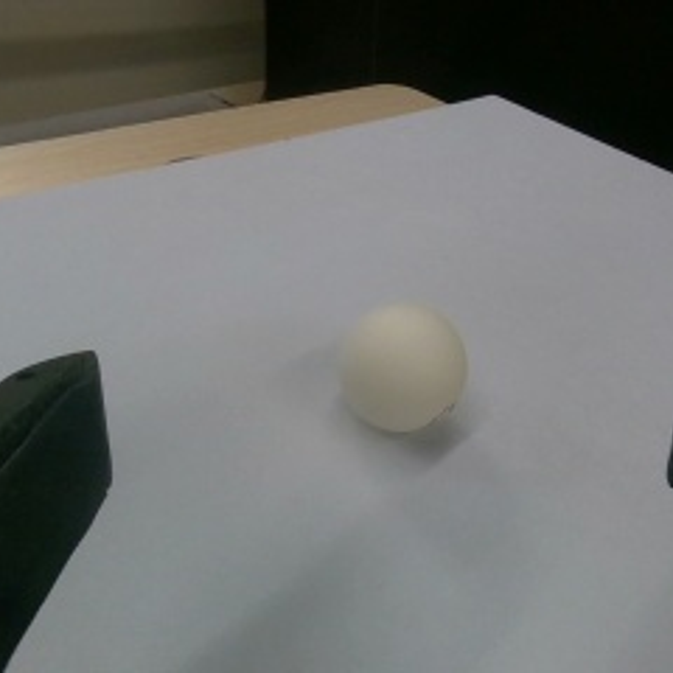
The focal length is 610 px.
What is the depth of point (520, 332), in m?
0.242
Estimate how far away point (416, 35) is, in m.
1.078
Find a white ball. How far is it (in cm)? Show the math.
Location: (402, 349)
Opposite edges: (340, 367), (466, 367)
Apparent size = 466 - 340 = 126 px
Actual size: about 3.7 cm
Distance from the camera = focal length * actual size / apparent size = 610 * 3.7 / 126 = 17.9 cm
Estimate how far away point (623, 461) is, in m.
0.196
